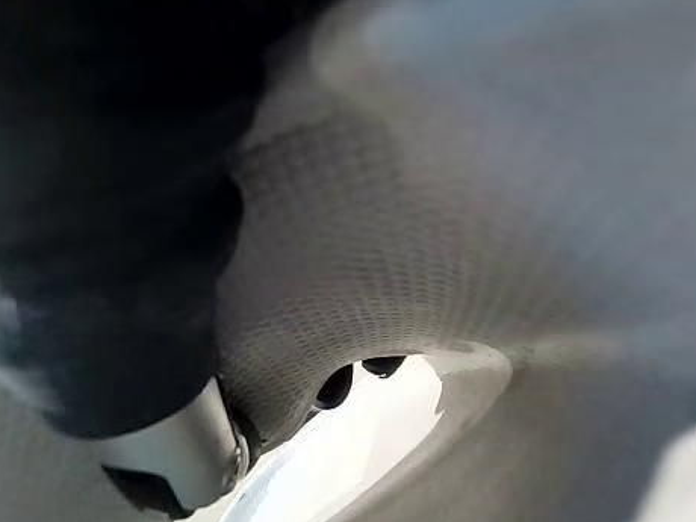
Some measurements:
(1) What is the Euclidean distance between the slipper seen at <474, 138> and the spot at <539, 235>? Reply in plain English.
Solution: Measured point to point, the slipper seen at <474, 138> and the spot at <539, 235> are 2.3 cm apart.
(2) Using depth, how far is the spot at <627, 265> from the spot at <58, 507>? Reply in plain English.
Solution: The straight-line distance between the spot at <627, 265> and the spot at <58, 507> is 10.0 cm.
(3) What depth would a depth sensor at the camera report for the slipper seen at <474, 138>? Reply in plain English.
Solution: From the viewpoint of this photo, the slipper seen at <474, 138> is 6.9 cm away.
